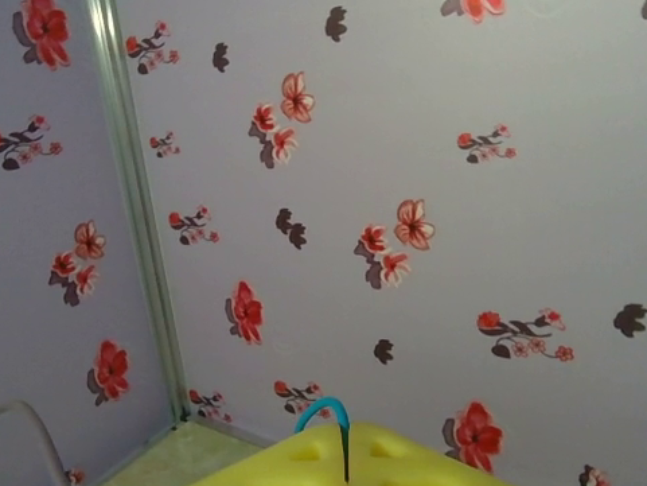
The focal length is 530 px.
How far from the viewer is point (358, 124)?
0.698 meters

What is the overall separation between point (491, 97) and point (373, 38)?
16.8 cm

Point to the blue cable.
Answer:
[339,409]

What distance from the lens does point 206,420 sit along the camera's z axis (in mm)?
1043

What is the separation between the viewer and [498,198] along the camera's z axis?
624 millimetres

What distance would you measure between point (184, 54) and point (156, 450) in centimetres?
68.4

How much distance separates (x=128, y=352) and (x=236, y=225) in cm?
34.0

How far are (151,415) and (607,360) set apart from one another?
0.827 m

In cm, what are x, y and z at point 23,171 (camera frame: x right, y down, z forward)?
(-45.2, -10.7, 79.5)

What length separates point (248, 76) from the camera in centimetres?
77.2

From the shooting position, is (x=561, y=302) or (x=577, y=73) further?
(x=561, y=302)

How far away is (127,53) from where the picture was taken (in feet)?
2.930

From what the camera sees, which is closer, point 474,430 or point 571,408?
point 571,408

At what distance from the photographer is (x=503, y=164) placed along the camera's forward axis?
610mm

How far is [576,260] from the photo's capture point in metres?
0.594

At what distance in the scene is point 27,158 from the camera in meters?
0.799

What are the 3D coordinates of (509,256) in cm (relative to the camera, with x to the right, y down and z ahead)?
(22.8, 1.7, 63.7)

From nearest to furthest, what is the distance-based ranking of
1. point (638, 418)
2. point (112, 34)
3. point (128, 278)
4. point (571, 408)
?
1. point (638, 418)
2. point (571, 408)
3. point (112, 34)
4. point (128, 278)
